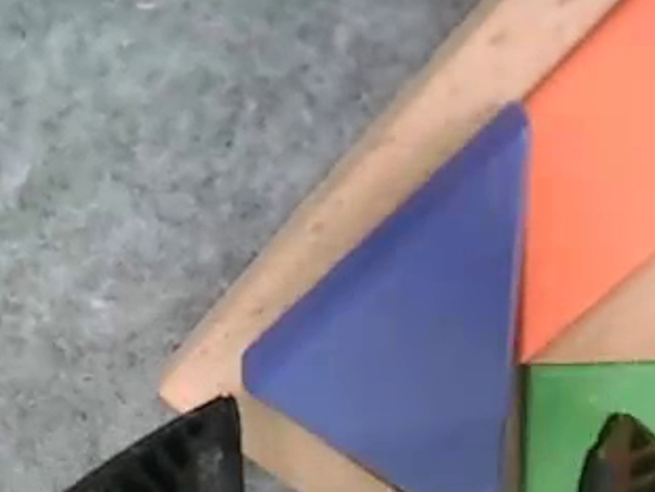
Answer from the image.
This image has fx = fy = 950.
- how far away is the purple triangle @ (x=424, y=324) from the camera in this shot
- 12.6 centimetres
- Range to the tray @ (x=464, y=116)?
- 12.0 centimetres
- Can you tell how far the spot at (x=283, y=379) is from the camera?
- 13.0 centimetres
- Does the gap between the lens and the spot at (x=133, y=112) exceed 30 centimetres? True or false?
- false
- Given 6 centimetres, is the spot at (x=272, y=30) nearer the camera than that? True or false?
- false
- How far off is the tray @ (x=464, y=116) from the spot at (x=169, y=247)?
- 4.7 centimetres
